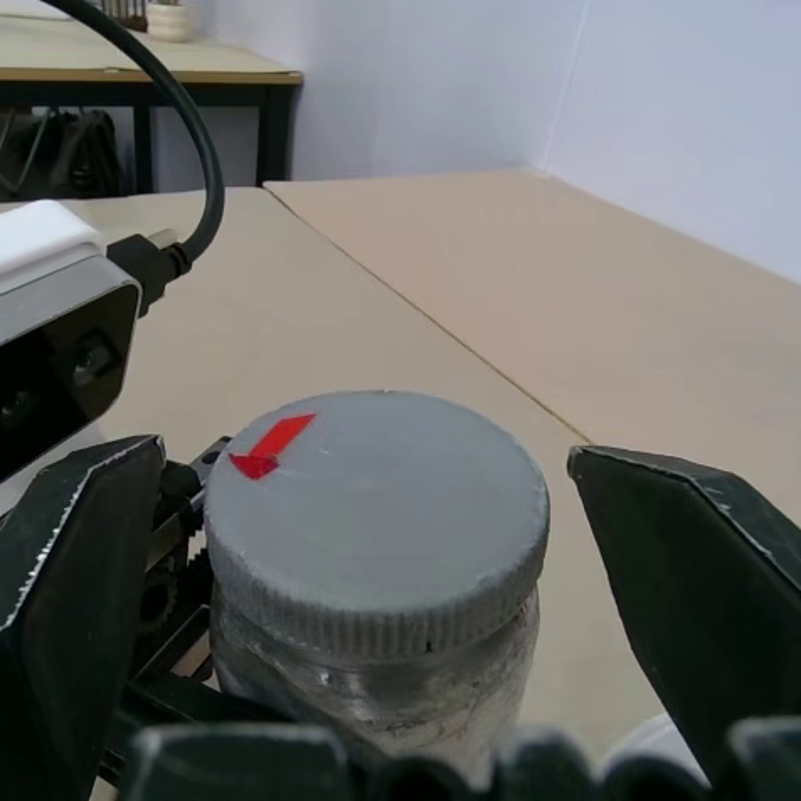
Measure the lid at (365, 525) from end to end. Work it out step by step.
True size ≈ 4.1 cm
Edges: (207, 525), (547, 525)
Size in pixels = 547 − 207 = 340 px
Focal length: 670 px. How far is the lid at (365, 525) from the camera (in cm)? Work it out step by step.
Depth = focal length × true size / size in pixels = 670 × 4.1 / 340 = 8.1 cm
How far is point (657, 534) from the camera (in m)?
0.079
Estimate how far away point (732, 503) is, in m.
0.070
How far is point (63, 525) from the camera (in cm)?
6.8
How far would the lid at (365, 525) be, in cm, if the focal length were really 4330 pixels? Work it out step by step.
Depth = focal length × true size / size in pixels = 4330 × 4.1 / 340 = 52.2 cm
